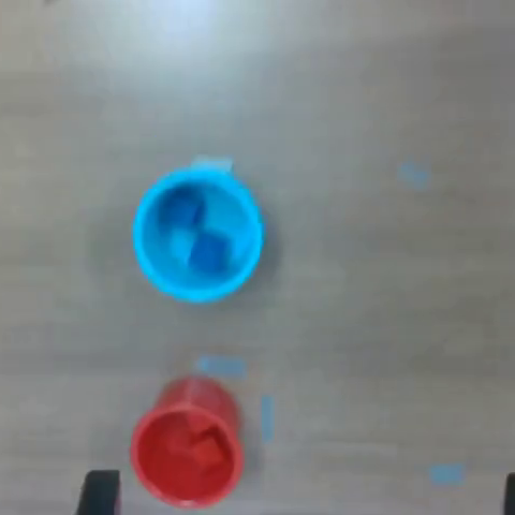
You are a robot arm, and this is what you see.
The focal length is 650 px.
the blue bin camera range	565mm
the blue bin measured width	101mm
